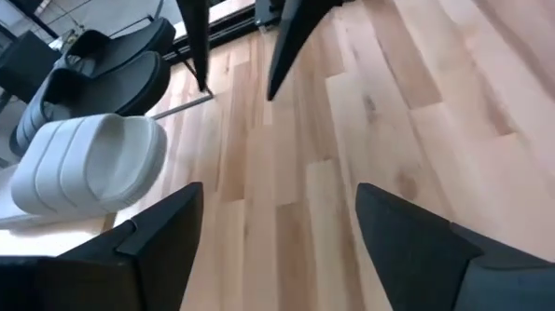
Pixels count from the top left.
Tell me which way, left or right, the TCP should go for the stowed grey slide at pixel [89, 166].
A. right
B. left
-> B.
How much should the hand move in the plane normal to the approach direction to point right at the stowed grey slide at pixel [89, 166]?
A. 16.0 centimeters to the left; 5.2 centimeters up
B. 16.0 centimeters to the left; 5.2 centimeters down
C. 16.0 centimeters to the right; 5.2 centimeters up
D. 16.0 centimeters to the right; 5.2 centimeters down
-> B.
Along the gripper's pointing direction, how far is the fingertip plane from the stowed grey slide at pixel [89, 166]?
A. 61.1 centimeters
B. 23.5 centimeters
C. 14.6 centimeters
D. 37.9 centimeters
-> C.
